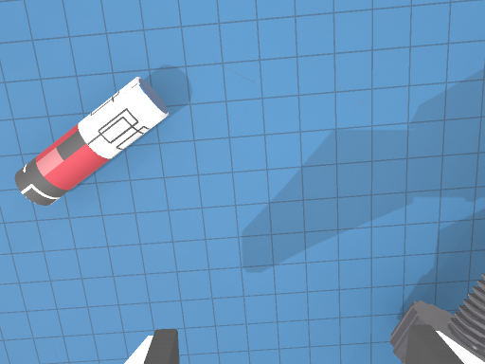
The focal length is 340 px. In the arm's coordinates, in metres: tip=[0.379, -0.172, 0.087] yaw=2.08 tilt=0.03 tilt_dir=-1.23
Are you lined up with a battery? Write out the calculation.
Battery: pixel (91, 143)
Where the gripper would land: (280, 286)
Offset right in the image ≈ -0.058 m
Offset up in the image ≈ 0.055 m
Image right, in the arm's axes = (cos(yaw), sin(yaw)) = (cos(2.08), sin(2.08)) = (-0.487, 0.873)
Image up, in the arm's axes = (-sin(yaw), cos(yaw)) = (-0.873, -0.487)
Move = offset right · image right + offset up · image up = -0.058 · (-0.487, 0.873) + 0.055 · (-0.873, -0.487) = (-0.020, -0.077) m
Goal = tip + move = (0.379, -0.172) + (-0.020, -0.077) = (0.359, -0.249) m
Length of the move = √((-0.020)² + (-0.077)²) = 0.080 m
Lined up (within 0.02 m)? 0.080 ≥ 0.02, so no
